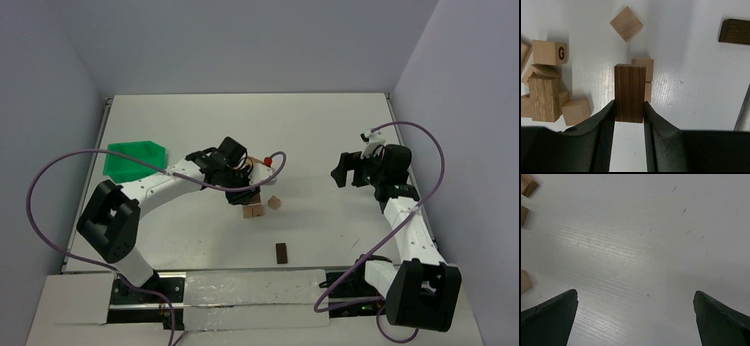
Now determine: the spot at column 722, row 324 or the spot at column 685, row 199, which is farther from the camera?
the spot at column 685, row 199
Distance between the spot at column 530, row 252 and the spot at column 540, row 278 please
1.8 in
How far is the spot at column 530, row 252 from where the picture was taken?
12.7 in
Tell me if the spot at column 540, row 278 is beyond 5 in from the camera.
yes
